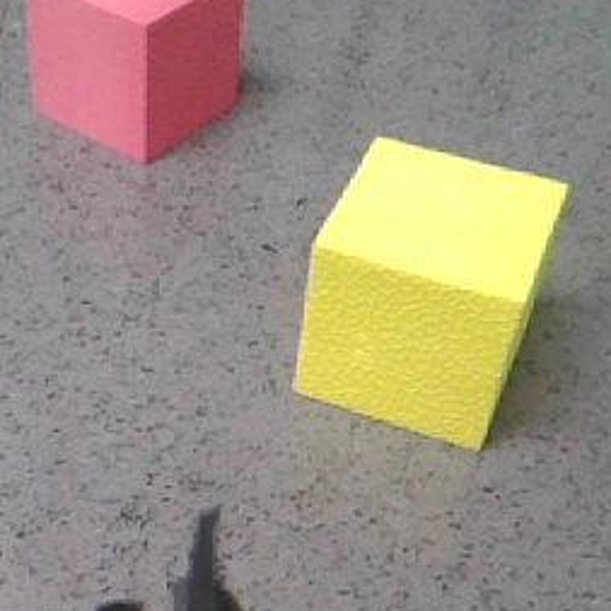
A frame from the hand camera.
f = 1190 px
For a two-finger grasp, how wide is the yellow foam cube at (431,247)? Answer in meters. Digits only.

0.061

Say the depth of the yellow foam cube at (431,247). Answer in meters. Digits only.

0.333

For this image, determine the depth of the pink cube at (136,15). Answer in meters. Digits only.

0.431

